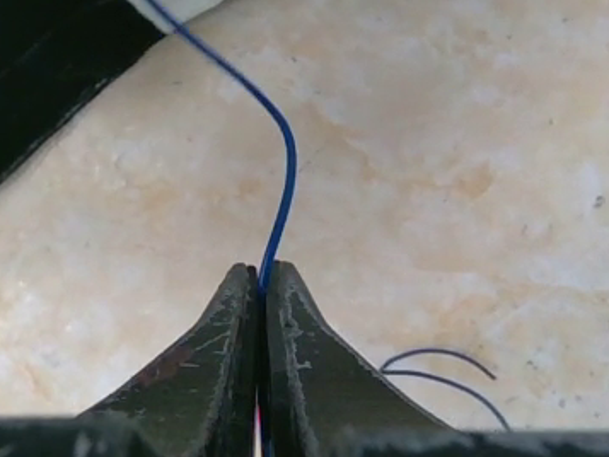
What's the z-distance of the spot at pixel (239, 79) from the camera? Round it.

39 centimeters.

How far is the spot at pixel (248, 258) from where the picture was taken? Round it.

37 centimeters.

Tell me the distance from the viewpoint to the spot at pixel (87, 113). Round it.

40 centimeters.

